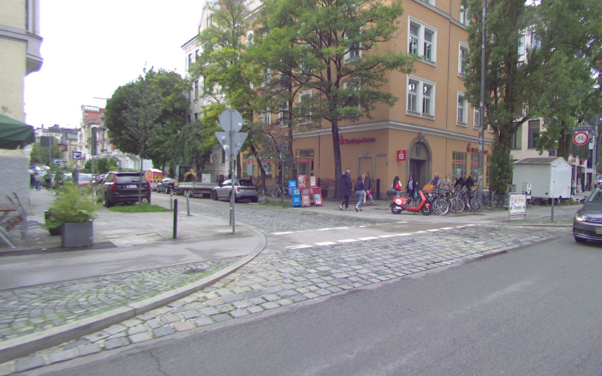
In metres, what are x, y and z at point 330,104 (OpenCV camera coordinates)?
(1.70, -4.57, 21.04)

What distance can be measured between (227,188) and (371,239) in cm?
1624

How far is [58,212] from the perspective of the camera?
297 inches

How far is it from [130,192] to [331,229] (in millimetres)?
11673

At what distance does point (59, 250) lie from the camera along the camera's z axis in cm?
704

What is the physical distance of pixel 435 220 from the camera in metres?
13.1

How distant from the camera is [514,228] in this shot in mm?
11370

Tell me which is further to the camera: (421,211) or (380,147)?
(380,147)

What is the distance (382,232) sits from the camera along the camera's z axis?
9.97 m

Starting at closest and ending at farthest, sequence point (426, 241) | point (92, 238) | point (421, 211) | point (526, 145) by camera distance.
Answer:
1. point (92, 238)
2. point (426, 241)
3. point (421, 211)
4. point (526, 145)

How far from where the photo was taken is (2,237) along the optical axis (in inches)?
334

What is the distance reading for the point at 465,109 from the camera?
1166 inches

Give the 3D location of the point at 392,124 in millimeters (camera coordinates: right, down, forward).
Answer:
(5820, -3910, 23506)

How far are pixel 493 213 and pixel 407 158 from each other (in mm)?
8228

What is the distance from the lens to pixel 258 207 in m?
17.7

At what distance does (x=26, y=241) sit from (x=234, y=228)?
4517 millimetres

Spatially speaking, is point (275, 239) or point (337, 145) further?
point (337, 145)

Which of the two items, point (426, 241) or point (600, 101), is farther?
point (600, 101)

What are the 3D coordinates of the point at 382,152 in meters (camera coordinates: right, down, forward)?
(5.30, -2.22, 24.01)

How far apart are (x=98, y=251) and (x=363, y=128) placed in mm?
20479

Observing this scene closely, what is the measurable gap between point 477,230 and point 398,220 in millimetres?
2953

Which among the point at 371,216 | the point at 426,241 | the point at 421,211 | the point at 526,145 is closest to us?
the point at 426,241

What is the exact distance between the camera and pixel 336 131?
22929mm
